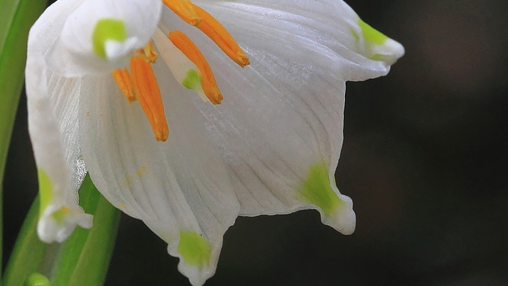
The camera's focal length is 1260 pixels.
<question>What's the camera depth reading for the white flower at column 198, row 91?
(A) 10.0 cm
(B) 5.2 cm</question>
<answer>A</answer>
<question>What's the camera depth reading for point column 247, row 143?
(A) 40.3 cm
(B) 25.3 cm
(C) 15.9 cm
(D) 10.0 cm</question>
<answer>D</answer>
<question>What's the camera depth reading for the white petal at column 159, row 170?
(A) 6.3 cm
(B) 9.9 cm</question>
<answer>B</answer>
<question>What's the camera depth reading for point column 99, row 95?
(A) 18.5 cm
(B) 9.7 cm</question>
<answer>B</answer>
